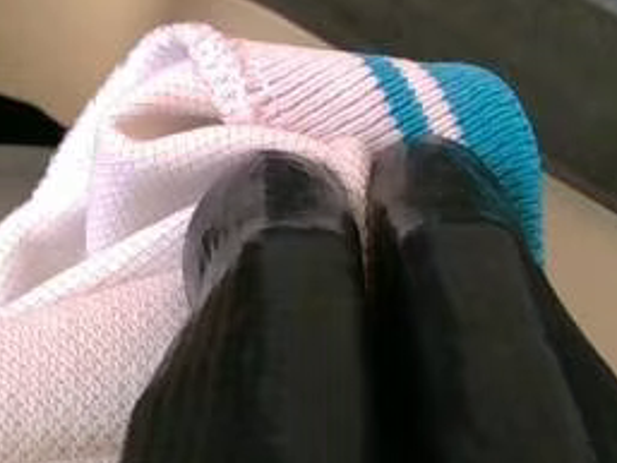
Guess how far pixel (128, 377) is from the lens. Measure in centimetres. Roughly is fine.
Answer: 9 cm
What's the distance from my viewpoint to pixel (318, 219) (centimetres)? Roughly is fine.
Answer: 8 cm
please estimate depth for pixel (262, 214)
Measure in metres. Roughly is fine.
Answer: 0.08 m
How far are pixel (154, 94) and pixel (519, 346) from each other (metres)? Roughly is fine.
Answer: 0.05 m
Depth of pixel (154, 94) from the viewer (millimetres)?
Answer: 102 mm
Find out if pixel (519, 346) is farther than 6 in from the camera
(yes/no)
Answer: no
